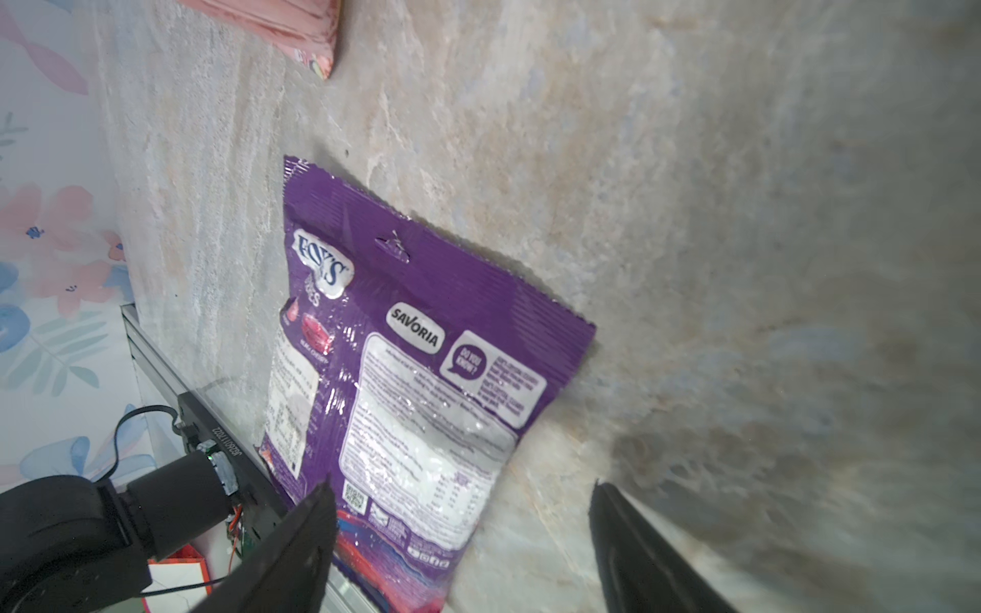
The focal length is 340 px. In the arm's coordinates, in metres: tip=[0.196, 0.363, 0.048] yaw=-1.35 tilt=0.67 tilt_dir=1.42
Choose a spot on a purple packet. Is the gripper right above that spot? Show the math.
Purple packet: at (427, 354)
Going straight down, the gripper lands at: (485, 476)
Error right in the image ≈ -0.021 m
Error up in the image ≈ 0.032 m
Image right, in the arm's axes = (cos(yaw), sin(yaw)) = (cos(-1.35), sin(-1.35)) = (0.219, -0.976)
Image up, in the arm's axes = (-sin(yaw), cos(yaw)) = (0.976, 0.219)
Move = error right × image right + error up × image up = -0.021 × (0.219, -0.976) + 0.032 × (0.976, 0.219) = (0.027, 0.028) m
Goal = tip + move = (0.196, 0.363) + (0.027, 0.028) = (0.223, 0.391) m
Length of the move = √(0.027² + 0.028²) = 0.039 m
Lined up (within 0.02 m)? 0.039 ≥ 0.02, so no
